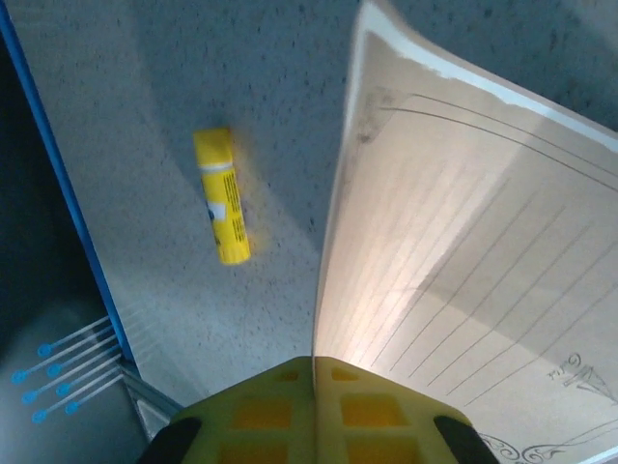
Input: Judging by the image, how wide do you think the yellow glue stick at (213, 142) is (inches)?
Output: 0.9 in
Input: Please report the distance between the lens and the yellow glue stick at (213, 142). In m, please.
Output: 0.259 m
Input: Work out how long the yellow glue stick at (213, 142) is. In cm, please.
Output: 10.0 cm
